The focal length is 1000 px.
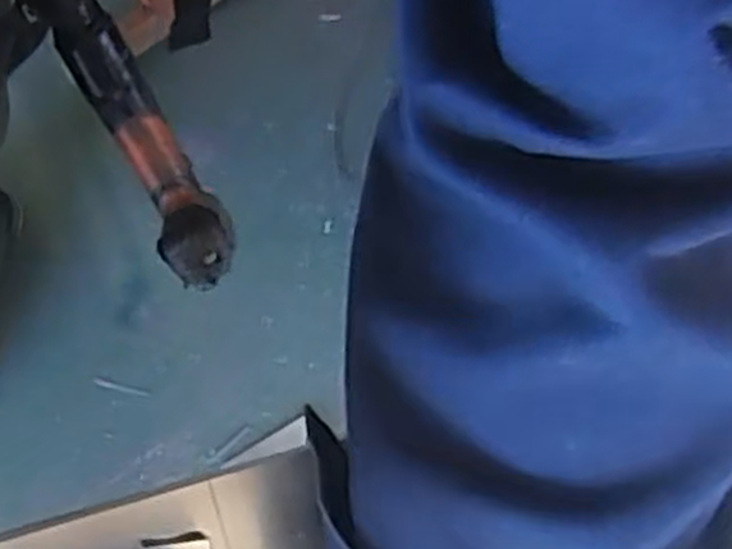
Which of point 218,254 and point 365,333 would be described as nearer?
point 365,333

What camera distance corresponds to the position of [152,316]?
0.86m

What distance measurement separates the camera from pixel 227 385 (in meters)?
0.86

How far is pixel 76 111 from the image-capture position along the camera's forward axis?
85.1 cm

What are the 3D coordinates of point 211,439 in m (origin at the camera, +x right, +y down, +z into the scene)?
(-0.131, 0.140, 0.838)

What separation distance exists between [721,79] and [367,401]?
139mm

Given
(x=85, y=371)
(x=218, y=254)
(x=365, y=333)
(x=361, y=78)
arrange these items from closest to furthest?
1. (x=365, y=333)
2. (x=218, y=254)
3. (x=85, y=371)
4. (x=361, y=78)

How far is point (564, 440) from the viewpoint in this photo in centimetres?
29.7

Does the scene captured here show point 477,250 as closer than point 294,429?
Yes

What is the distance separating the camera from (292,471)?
0.40 meters

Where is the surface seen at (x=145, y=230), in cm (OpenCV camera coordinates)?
(-18.9, -3.7, 83.9)

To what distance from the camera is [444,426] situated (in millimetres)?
310

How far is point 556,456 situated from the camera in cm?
29.8

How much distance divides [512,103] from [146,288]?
601 mm

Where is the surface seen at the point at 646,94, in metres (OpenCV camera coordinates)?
(0.063, -0.042, 0.254)

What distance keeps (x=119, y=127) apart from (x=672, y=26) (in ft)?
1.19

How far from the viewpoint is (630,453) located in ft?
0.97

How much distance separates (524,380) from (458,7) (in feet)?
0.36

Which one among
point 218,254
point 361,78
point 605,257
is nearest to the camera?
point 605,257

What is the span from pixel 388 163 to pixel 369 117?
58.2 cm

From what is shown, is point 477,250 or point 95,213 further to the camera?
point 95,213

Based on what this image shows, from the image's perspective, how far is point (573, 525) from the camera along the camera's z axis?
0.30 metres

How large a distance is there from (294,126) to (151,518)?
1.935 feet
